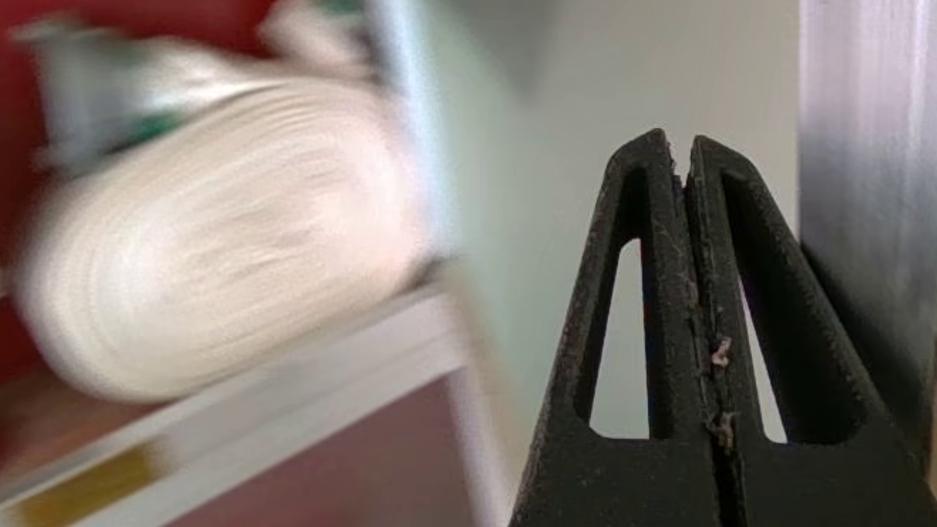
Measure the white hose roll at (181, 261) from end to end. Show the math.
Real size ≈ 27.4 cm
Edge pixels: (36, 336), (404, 149)
Size in pixels = √((404 − 36)² + (336 − 149)²) = 413 px
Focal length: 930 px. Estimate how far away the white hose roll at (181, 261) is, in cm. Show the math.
Distance = focal length × real size / size in pixels = 930 × 27.4 / 413 = 61.7 cm
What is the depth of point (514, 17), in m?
0.53
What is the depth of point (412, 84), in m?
0.66
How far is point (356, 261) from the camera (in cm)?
73.5
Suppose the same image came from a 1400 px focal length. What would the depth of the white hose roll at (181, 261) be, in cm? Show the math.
Distance = focal length × real size / size in pixels = 1400 × 27.4 / 413 = 92.9 cm
